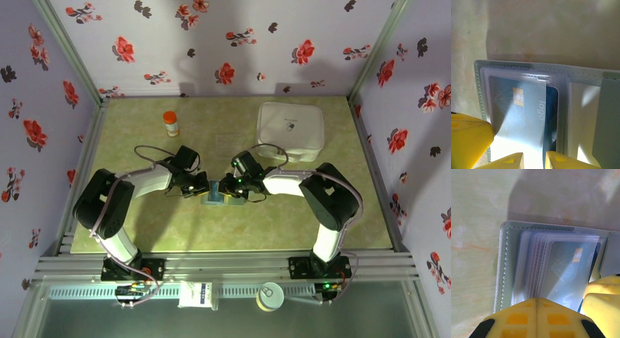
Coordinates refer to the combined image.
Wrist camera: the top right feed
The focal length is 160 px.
which way to nudge the arm for the light blue card seen at (519,117), left or right Answer: left
In the direction the gripper is pointing, how far off is the light blue card seen at (519,117) (cm)? Answer: 1.7
In the gripper frame, how far must I translate up or down so I'm aligned with the light blue card seen at (519,117) (cm)? Positive means up. Answer: +1.8
